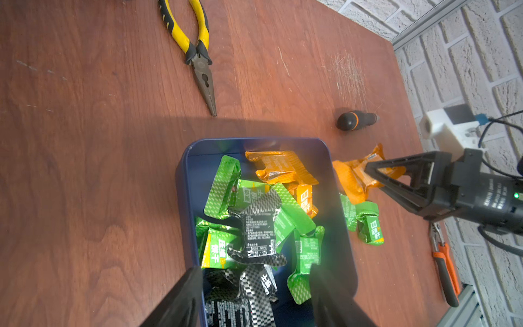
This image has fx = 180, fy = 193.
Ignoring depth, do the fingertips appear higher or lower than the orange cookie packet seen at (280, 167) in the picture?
lower
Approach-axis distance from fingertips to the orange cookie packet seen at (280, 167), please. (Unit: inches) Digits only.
5.8
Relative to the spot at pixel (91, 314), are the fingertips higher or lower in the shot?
higher
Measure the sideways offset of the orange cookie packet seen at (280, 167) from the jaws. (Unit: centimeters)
right: 2.9
